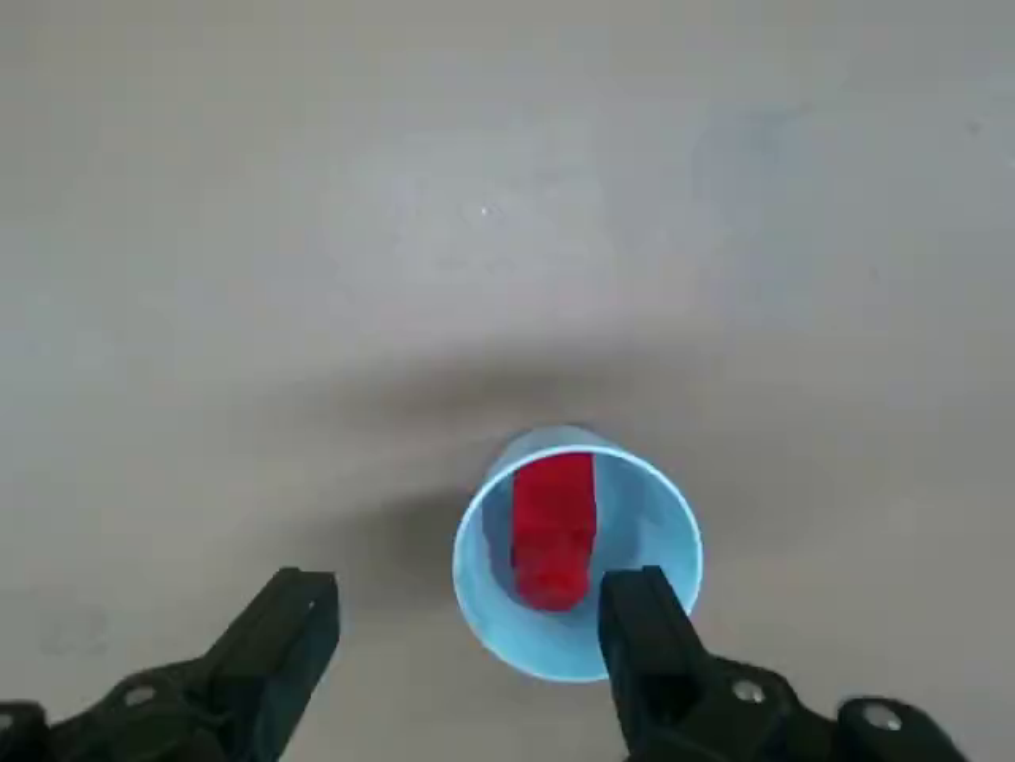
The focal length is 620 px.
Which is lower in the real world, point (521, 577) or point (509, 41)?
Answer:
Point (509, 41)
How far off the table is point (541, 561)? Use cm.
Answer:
Approximately 5.5 centimeters
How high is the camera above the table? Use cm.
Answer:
Approximately 26.2 centimeters
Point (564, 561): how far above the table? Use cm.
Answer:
Approximately 5.5 centimeters
